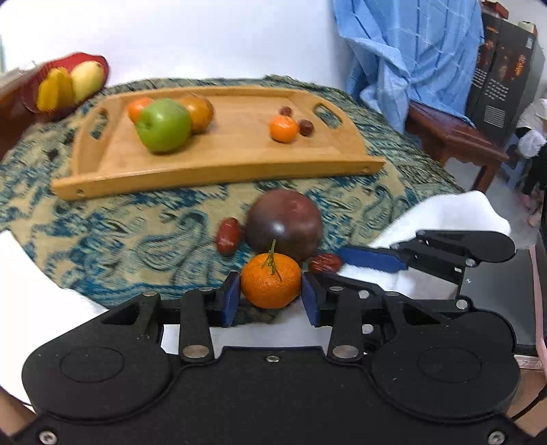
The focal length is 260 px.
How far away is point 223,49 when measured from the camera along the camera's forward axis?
2.050 feet

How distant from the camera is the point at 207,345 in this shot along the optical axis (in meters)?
0.064

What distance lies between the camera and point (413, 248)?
6.68 inches

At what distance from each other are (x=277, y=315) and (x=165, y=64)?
0.732m

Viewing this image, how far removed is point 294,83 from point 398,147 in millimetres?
361

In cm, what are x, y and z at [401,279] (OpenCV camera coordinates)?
(11.4, 5.5, 19.9)

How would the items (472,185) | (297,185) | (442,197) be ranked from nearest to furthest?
(297,185) → (442,197) → (472,185)

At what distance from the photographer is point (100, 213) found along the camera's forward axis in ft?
0.665

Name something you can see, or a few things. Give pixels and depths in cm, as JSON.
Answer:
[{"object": "stemmed mandarin", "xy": [270, 279], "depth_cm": 13.6}]

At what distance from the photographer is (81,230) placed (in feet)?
0.610

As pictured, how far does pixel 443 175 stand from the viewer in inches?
15.73

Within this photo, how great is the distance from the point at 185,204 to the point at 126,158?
0.100 m

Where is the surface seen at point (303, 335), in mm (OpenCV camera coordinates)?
(21, 81, 159)

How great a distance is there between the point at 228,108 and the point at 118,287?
313 mm

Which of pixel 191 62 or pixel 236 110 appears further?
pixel 191 62

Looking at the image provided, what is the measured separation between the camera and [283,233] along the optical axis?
0.604ft

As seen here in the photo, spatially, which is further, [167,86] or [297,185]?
[167,86]

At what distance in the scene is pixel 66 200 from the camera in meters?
0.203
